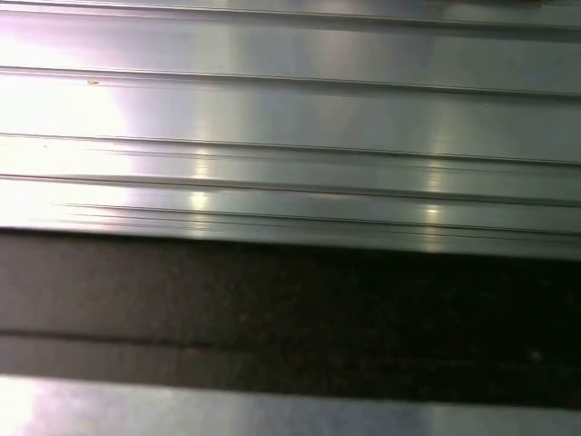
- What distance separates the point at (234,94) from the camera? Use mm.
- Approximately 209 mm.
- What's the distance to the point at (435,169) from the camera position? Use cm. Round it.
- Close to 21 cm.
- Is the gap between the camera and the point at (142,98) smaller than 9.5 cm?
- no
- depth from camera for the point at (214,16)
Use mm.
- Around 208 mm.
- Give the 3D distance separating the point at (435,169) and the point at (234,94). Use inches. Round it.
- ~5 in
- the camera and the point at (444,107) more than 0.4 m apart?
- no
